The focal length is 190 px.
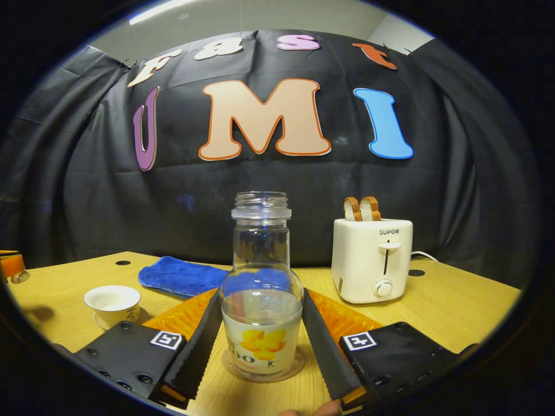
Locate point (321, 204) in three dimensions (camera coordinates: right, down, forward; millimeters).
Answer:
(133, -11, 545)

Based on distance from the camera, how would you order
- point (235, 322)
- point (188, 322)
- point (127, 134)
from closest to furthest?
1. point (188, 322)
2. point (235, 322)
3. point (127, 134)

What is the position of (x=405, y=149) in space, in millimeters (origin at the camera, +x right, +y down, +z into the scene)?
(470, -242, 523)

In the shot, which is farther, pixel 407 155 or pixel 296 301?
pixel 407 155

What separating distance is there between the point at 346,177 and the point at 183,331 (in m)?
0.57

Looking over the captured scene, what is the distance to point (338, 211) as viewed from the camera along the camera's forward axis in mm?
545

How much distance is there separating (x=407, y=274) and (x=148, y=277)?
21.83 inches

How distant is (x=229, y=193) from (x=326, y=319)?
1.676ft

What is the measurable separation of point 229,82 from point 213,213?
0.56m

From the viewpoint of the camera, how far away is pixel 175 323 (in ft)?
0.25

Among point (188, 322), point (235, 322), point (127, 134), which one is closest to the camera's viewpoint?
point (188, 322)

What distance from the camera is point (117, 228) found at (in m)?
0.49

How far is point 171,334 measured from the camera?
0.06 m

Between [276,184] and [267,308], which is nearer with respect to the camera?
[267,308]

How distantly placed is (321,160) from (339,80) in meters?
0.41

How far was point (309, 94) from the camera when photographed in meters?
0.53

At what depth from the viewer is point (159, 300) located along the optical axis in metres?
0.26

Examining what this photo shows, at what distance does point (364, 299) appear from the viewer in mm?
280

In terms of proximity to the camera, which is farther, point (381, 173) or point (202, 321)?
point (381, 173)

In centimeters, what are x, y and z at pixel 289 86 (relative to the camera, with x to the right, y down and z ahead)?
(5.0, -49.3, 52.6)

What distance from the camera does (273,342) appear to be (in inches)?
3.85

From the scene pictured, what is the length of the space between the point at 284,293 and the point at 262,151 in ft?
1.65

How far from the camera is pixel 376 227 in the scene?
0.28 metres
